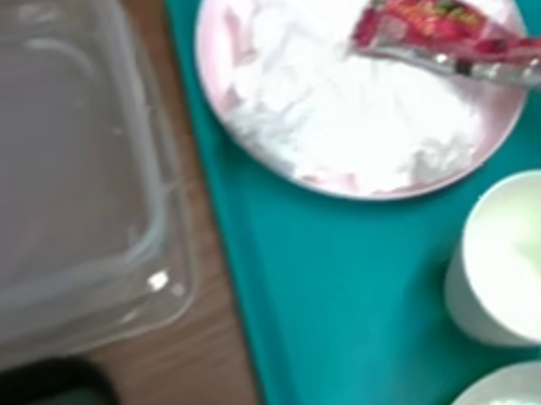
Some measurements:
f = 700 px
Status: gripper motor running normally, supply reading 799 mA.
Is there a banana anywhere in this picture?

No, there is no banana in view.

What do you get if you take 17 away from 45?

28

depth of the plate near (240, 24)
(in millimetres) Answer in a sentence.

The range from the camera to the plate near (240, 24) is 402 millimetres.

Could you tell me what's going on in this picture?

A pink plate with crumpled white material and a shiny red packet sits on a teal tray beside a white cup, with a clear plastic container to the left on a brown surface.

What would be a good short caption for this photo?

A teal tray holding a pink plate and a white cup, next to a clear container.

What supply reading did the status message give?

The supply reading was 799 mA.

